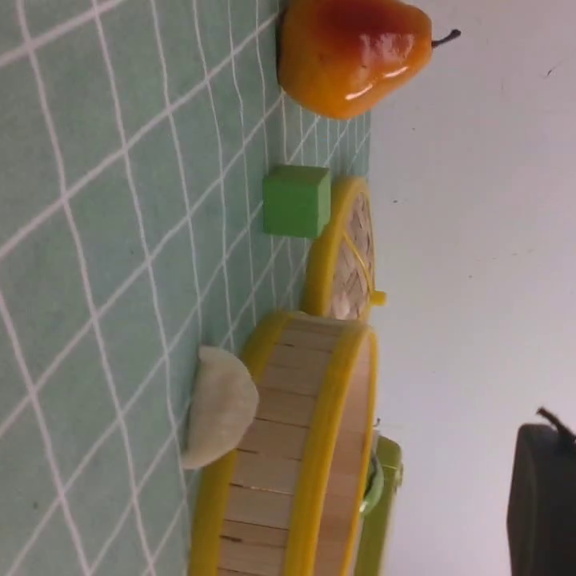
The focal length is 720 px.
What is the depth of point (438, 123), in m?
0.782
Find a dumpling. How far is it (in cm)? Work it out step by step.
Position in the image: (220, 406)
Endpoints: (190, 406), (254, 416)
Span in the image = sqrt((254 - 190)^2 + (416 - 406)^2) = 65 px
Actual span ≈ 3.3 cm
Depth = focal length * actual span / span in the image = 720 * 3.3 / 65 = 36.6 cm
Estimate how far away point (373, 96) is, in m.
0.432
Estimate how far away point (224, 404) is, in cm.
37.5
